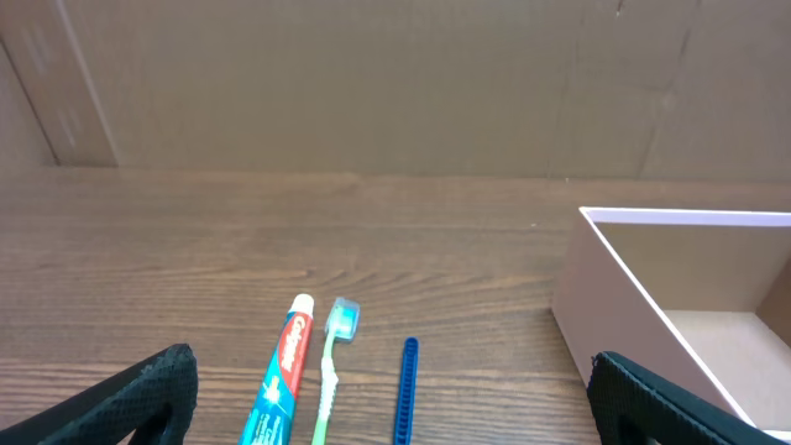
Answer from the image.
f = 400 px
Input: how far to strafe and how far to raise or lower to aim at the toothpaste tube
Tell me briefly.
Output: 3.3 inches left and 5.8 inches down, roughly.
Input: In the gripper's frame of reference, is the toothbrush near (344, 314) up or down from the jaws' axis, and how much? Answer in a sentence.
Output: Shift 5.6 inches down.
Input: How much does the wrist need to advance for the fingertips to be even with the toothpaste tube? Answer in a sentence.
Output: That'd be 3.9 inches.
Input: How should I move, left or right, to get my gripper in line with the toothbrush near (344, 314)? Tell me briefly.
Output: Looks like left.
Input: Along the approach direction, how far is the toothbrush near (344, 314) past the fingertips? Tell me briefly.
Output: 7.7 inches.
